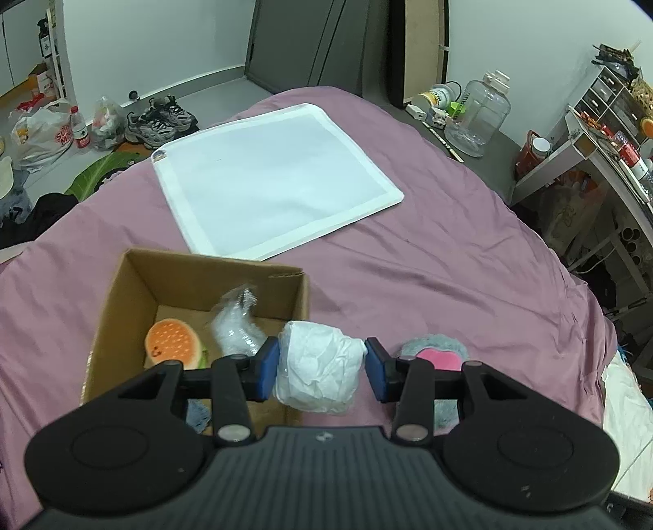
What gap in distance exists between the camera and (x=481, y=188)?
1.616ft

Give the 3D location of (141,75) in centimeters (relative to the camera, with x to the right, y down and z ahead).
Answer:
(-77.6, -83.8, 91.9)

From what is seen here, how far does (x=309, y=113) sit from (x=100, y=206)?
368 millimetres

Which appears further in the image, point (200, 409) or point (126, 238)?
point (126, 238)

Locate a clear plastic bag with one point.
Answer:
[239,322]

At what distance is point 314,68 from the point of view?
1121mm

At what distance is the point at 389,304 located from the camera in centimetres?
33.2

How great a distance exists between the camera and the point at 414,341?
26.6 centimetres

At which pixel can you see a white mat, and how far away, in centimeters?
(273, 183), 38.3 centimeters

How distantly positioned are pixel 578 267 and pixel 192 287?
1.038m

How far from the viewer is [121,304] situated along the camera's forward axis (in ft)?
0.673

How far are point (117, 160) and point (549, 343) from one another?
1.343 meters

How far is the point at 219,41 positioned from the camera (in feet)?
3.555

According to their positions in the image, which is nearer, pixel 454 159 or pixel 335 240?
pixel 335 240

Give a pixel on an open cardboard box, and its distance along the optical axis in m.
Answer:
(122, 301), 0.206 m

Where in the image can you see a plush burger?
(173, 340)

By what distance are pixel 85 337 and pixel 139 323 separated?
0.276ft

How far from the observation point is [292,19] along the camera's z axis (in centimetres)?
100.2

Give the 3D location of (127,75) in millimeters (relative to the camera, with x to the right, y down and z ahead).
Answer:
(-812, -813, 857)

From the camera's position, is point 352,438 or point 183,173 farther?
point 183,173

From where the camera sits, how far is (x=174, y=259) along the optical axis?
21.5 centimetres
